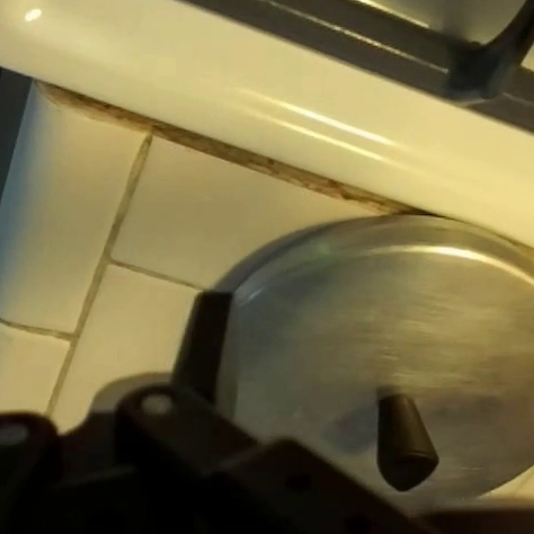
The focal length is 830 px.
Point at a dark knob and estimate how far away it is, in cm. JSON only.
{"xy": [405, 443], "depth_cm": 29.5}
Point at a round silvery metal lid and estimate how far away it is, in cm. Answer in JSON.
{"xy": [399, 304], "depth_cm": 29.6}
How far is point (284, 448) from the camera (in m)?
0.098
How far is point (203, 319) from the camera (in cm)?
14.2
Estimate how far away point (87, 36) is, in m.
0.264
